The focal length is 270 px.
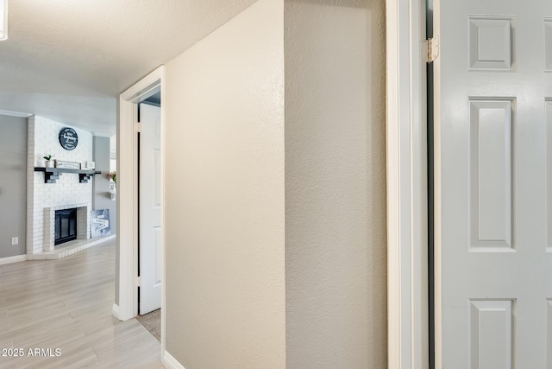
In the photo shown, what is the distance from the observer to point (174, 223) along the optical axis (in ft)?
6.22

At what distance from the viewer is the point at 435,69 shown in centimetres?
103

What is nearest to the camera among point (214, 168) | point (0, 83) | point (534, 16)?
point (534, 16)

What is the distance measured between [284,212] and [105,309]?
110 inches

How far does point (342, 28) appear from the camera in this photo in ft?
3.62

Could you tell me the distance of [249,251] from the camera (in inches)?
51.2

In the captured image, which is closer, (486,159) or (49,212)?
(486,159)

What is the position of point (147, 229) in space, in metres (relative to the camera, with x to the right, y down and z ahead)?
(-1.29, 0.45, 2.75)

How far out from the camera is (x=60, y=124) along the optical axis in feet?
17.3

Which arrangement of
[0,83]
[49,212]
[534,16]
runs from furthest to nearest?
1. [49,212]
2. [0,83]
3. [534,16]

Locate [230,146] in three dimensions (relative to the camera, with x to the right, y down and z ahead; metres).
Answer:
(-0.24, -0.20, 1.42)

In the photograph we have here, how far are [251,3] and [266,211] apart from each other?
98 cm

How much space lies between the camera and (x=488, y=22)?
99 centimetres

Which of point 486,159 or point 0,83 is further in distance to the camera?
point 0,83

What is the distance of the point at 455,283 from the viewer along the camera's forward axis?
3.20ft

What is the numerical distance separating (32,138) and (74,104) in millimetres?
1389

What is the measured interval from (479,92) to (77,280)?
469 centimetres

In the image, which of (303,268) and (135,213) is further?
(135,213)

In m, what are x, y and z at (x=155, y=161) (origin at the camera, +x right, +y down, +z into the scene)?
(-1.26, -0.24, 2.87)

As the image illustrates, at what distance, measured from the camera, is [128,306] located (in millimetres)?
2641

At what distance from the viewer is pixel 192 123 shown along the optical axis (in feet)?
5.63

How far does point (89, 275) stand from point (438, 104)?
4.70 metres

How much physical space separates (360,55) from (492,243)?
0.86m
